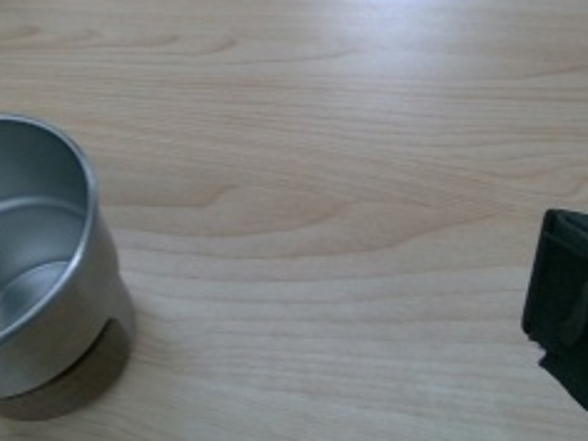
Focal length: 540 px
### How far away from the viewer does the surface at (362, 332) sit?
21.0cm.

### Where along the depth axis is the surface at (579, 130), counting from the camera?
26.5cm.

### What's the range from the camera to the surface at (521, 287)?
22.3cm.

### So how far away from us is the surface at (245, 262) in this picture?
22.3cm.

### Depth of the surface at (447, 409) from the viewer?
19.8cm.

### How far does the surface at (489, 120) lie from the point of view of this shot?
26.6cm.

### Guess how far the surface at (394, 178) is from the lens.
24.8cm.

